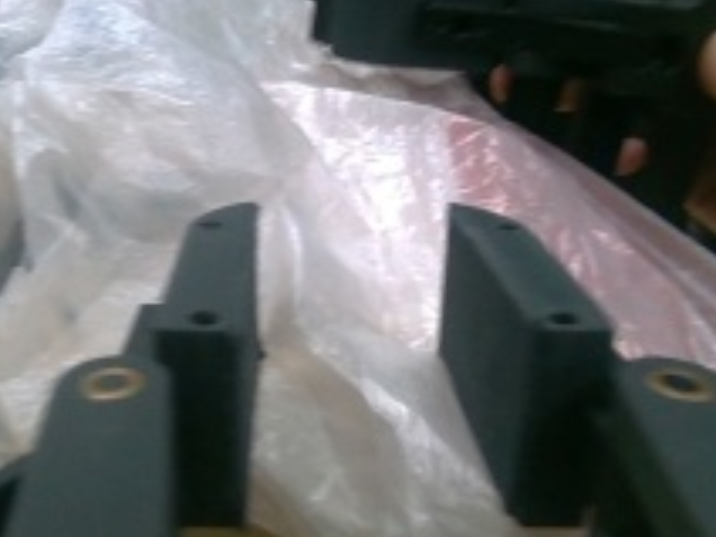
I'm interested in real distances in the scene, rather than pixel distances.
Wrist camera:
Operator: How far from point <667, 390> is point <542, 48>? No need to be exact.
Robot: Approximately 11 cm.
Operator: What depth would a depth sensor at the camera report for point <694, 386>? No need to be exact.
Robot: 8 cm.
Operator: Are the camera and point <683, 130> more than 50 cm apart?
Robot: No
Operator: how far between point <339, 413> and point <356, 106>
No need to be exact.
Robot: I'd say 9 cm.
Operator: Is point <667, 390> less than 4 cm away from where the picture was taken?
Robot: No
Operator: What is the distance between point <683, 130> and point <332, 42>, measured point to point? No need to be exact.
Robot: The distance is about 10 cm.
